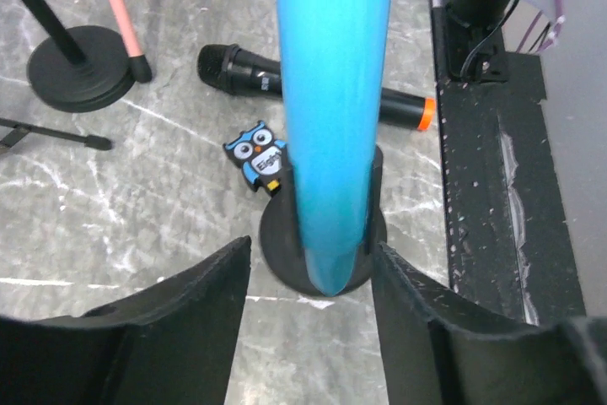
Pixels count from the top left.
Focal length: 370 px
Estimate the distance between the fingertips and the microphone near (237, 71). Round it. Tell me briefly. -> 27 cm in a straight line.
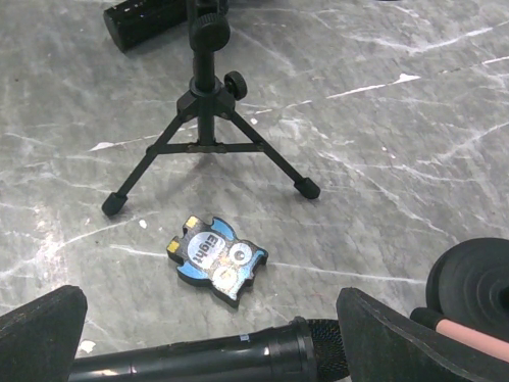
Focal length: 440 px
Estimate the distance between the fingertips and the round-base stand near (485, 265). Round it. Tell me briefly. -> 29 cm in a straight line.
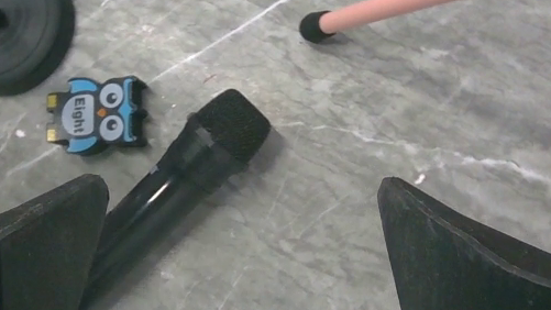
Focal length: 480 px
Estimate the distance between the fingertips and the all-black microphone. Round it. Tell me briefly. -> 13 cm in a straight line.
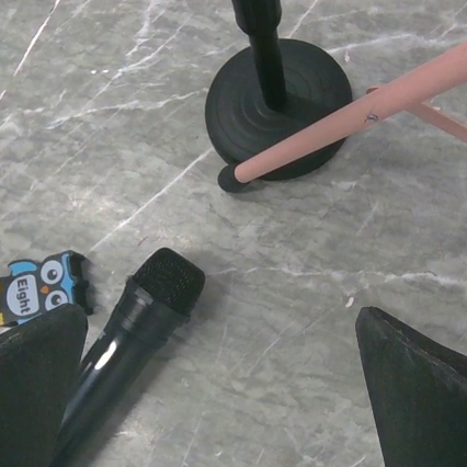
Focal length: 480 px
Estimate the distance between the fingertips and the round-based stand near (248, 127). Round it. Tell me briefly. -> 23 cm in a straight line.
